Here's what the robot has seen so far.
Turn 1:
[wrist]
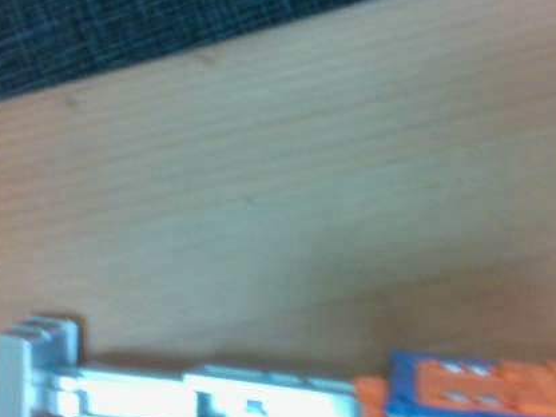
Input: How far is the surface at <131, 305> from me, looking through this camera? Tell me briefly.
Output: Approximately 18.2 cm.
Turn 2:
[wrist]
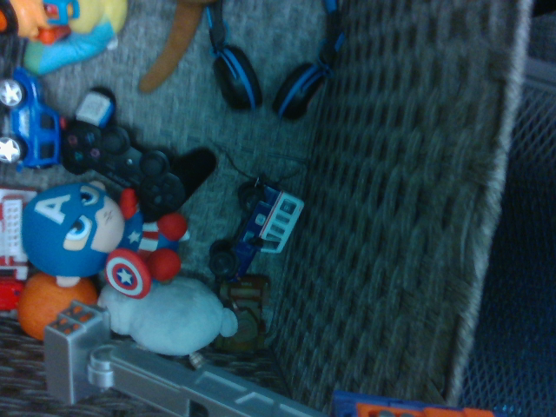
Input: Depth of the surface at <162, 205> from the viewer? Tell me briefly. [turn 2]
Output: It's roughly 50.0 cm from the lens.
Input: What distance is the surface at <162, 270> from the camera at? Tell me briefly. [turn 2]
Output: The camera is 48.8 cm from the surface at <162, 270>.
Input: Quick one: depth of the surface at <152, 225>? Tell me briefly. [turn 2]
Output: Roughly 50.7 cm.
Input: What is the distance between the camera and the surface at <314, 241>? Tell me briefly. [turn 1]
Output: I'd say 17.6 cm.
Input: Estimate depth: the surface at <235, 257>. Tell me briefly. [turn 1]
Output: I'd estimate 17.8 cm.
